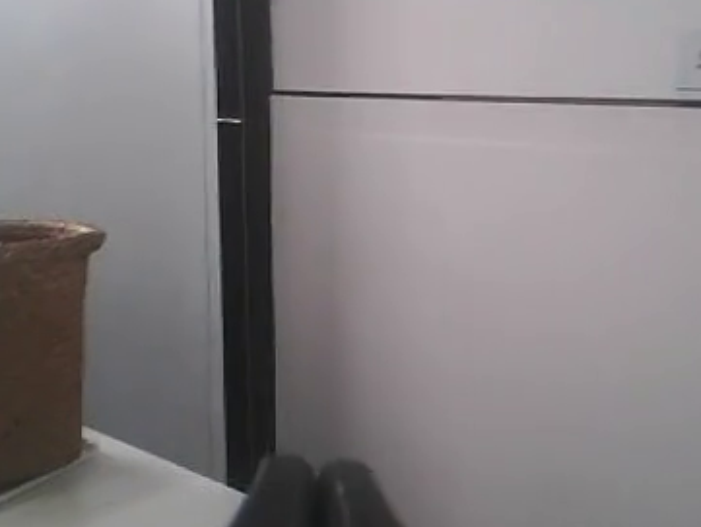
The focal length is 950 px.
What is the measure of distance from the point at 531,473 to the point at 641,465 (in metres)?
0.154

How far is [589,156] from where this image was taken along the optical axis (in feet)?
3.717

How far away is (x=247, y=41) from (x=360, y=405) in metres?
0.559

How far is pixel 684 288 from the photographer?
108.0 cm

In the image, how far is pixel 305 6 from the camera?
1374 mm

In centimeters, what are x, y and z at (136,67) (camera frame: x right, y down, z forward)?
(-32.9, -30.1, 146.7)

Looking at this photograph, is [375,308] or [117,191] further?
[117,191]

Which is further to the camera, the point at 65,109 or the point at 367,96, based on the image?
the point at 65,109

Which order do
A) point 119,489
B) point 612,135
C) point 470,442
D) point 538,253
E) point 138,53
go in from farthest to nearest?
1. point 138,53
2. point 470,442
3. point 538,253
4. point 612,135
5. point 119,489

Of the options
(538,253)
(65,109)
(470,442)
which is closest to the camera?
(538,253)

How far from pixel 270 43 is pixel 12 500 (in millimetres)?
783

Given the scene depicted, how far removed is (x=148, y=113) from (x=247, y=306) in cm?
33.3

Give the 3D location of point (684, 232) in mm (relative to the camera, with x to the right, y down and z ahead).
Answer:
(367, -34, 1073)

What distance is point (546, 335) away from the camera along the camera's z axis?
120.0 cm

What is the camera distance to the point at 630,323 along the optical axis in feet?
3.696

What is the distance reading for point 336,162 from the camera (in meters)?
1.385

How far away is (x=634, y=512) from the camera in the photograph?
1.155 meters

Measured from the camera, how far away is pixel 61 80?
63.08 inches

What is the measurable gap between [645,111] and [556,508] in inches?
19.85

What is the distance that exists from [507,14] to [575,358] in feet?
1.396

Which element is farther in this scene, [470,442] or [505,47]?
[470,442]

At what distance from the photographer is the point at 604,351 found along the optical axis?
1.153 metres

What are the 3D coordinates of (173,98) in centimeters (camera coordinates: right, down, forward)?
(-26.3, -24.6, 142.0)
